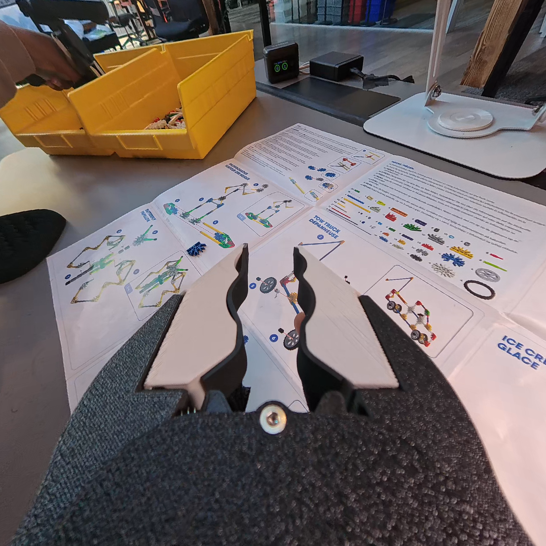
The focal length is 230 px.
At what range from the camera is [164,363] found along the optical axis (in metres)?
0.068

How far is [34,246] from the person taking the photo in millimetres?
289

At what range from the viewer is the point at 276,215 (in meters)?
0.271

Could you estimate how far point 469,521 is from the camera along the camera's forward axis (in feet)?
0.127

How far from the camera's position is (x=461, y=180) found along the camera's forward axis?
0.259 m

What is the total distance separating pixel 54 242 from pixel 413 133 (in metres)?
0.514

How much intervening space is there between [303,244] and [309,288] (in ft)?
0.478

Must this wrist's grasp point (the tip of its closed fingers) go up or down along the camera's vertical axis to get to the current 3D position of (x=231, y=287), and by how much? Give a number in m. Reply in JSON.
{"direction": "down", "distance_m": 0.021}

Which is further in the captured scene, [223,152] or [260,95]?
[260,95]

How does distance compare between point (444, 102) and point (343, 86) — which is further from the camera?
point (343, 86)

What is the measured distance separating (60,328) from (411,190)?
15.59 inches

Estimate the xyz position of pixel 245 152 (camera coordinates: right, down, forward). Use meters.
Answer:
(-0.044, -0.194, 0.371)

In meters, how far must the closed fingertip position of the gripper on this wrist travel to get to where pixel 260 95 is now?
0.531

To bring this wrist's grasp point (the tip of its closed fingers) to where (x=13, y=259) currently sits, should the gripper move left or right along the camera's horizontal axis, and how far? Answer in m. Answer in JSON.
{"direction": "left", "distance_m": 0.311}

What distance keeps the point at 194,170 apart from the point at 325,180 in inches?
8.26

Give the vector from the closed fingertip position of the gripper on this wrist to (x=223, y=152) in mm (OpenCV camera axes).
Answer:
(-82, -188, 232)

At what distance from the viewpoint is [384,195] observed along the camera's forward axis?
0.865ft

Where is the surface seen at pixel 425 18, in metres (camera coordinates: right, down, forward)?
(2.109, -3.531, 3.172)

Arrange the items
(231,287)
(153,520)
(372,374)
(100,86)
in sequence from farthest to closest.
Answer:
(100,86) → (231,287) → (372,374) → (153,520)

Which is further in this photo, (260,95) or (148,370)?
(260,95)

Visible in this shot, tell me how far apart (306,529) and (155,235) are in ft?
0.993

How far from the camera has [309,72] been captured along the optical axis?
0.546 m

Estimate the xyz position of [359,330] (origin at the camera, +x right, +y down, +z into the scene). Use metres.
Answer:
(0.030, 0.020, 0.080)

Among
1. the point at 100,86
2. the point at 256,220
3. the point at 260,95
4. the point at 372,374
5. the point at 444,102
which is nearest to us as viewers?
the point at 372,374

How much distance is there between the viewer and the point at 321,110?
0.422 m

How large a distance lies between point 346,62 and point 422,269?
514 millimetres

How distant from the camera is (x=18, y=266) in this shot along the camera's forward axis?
0.275 m
